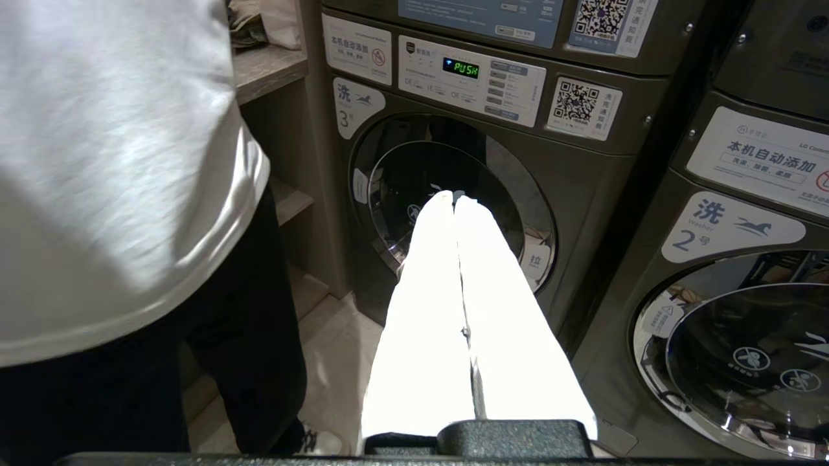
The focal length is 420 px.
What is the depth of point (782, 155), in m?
0.575
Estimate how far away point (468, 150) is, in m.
0.872
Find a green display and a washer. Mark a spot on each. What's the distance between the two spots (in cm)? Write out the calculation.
Green display: at (456, 66), depth: about 76.3 cm
Washer: at (701, 363), depth: about 85.2 cm
Offset across the image: about 75.9 cm
Depth offset = 85.2 - 76.3 = 8.9 cm
Straight-line distance = sqrt(offset across the image^2 + depth offset^2) = sqrt(75.9^2 + 8.9^2) = 76.4 cm
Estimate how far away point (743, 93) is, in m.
0.566
